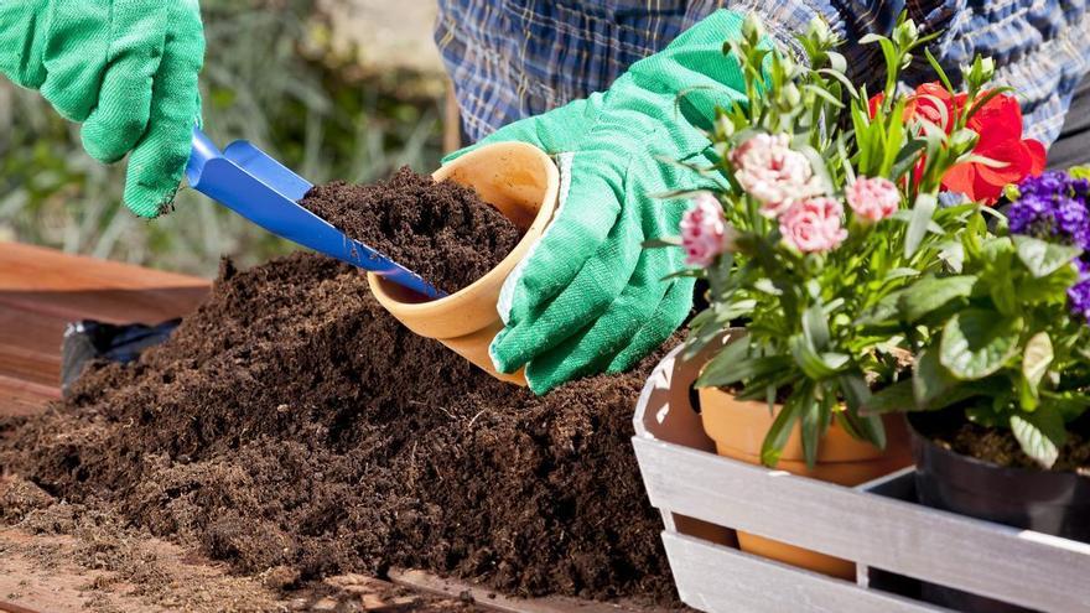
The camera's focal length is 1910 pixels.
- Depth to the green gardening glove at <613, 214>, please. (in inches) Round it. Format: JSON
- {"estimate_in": 44}
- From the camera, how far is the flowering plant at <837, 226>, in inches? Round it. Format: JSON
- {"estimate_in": 34}
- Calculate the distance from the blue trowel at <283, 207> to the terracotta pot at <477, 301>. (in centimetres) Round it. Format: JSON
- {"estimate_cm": 13}
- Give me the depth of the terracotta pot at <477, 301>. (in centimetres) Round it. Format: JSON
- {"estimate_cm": 108}
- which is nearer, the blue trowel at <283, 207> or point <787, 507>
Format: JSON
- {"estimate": "point <787, 507>"}
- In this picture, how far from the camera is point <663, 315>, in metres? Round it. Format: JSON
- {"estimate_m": 1.15}
